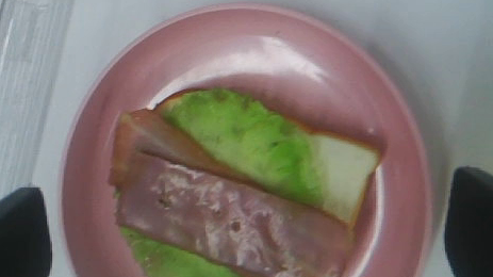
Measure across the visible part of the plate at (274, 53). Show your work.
Real size ≈ 19.9 cm
Opposite edges: (63, 178), (428, 178)
Size in pixels = 428 - 63 = 365 px
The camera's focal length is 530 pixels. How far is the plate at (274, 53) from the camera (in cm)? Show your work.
Distance from the camera = focal length * real size / size in pixels = 530 * 19.9 / 365 = 28.9 cm
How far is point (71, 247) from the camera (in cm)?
30.4
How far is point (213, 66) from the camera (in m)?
0.314
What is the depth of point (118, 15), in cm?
33.5
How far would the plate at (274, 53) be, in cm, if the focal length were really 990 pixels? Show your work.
Distance from the camera = focal length * real size / size in pixels = 990 * 19.9 / 365 = 54.0 cm
